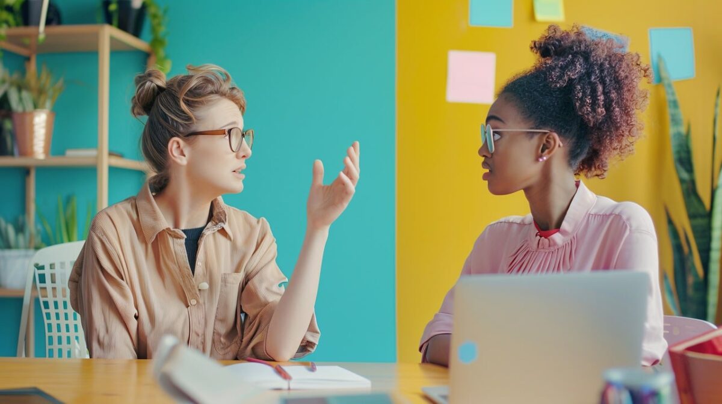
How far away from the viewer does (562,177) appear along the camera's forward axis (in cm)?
168

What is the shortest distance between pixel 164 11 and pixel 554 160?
2197mm

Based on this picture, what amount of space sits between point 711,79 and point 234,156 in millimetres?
2193

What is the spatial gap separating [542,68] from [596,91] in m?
0.16

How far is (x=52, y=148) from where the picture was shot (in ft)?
10.8

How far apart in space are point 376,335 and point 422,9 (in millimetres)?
1494

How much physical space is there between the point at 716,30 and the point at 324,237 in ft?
7.42

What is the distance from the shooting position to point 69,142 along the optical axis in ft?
10.7

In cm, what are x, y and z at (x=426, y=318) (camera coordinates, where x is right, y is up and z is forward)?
(30, -53, 303)

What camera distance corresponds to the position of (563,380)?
2.98 ft

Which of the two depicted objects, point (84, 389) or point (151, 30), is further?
point (151, 30)

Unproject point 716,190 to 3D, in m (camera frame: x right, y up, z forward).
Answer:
(1.41, 0.05, 2.68)

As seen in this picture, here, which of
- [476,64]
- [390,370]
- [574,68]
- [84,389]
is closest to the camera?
[84,389]

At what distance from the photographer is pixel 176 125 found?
1855mm

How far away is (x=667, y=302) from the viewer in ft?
9.38

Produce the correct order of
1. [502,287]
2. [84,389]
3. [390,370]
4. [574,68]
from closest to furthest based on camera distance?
[502,287] → [84,389] → [390,370] → [574,68]

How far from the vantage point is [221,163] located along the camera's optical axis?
6.02 feet

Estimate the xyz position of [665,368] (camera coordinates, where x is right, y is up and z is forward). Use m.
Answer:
(0.67, -0.37, 1.49)

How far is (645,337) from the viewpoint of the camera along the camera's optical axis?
1.38 m

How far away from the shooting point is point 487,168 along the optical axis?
1779mm

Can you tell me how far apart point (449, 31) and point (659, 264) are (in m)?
1.39

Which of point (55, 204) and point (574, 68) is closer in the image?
point (574, 68)

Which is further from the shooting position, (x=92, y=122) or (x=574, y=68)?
(x=92, y=122)
